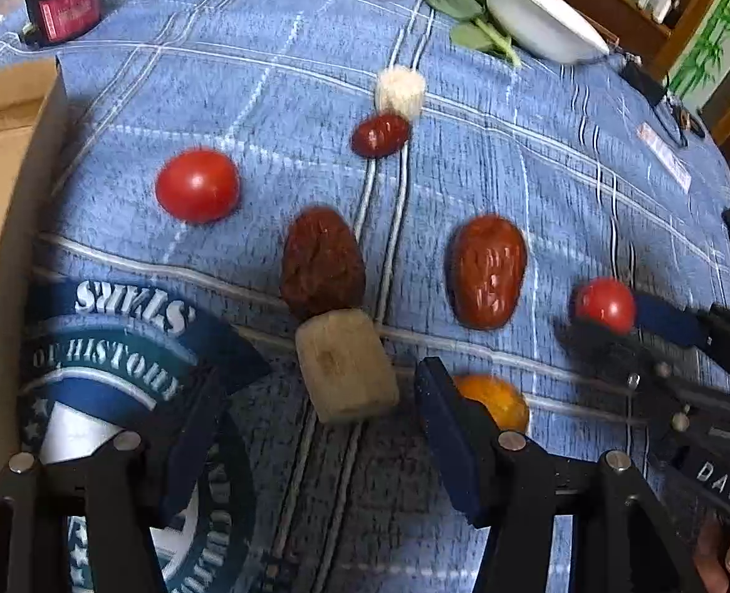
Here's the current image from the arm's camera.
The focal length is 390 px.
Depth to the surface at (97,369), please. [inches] 4.2 in
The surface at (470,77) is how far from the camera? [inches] 9.2 in
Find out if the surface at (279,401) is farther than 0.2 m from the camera no
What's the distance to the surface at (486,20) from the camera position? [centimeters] 29.6 cm
